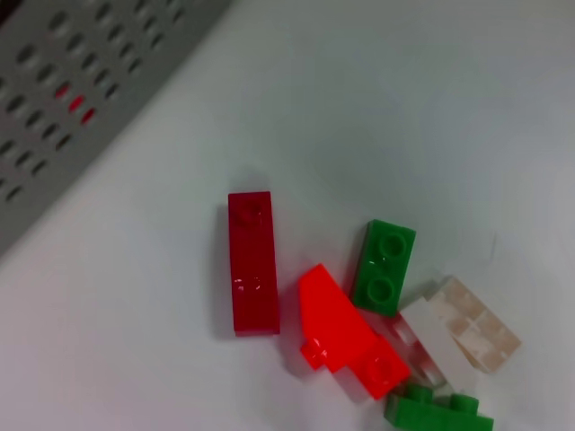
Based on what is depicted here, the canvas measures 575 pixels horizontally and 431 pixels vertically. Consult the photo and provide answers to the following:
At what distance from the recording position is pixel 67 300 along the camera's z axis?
0.192 meters

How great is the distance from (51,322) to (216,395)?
0.204ft

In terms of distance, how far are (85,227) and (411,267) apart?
11.7 cm

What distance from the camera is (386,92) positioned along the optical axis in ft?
0.665

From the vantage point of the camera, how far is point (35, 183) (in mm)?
163

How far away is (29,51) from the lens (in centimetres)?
12.1

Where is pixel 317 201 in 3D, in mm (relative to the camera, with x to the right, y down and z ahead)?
(13, -6, 197)

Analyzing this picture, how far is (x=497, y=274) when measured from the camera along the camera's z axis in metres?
0.195

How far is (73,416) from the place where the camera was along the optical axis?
187 millimetres

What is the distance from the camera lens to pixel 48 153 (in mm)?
156

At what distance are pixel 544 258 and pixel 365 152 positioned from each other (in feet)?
0.242

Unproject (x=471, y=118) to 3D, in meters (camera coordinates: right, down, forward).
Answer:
(0.069, -0.037, 0.202)

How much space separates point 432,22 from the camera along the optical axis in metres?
0.206

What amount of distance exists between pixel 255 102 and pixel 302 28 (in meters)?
0.033

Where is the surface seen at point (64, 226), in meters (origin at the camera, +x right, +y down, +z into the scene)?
(-0.077, 0.003, 0.195)

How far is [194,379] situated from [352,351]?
0.183ft

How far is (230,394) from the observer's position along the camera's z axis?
18.9cm

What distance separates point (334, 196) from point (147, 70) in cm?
7.6
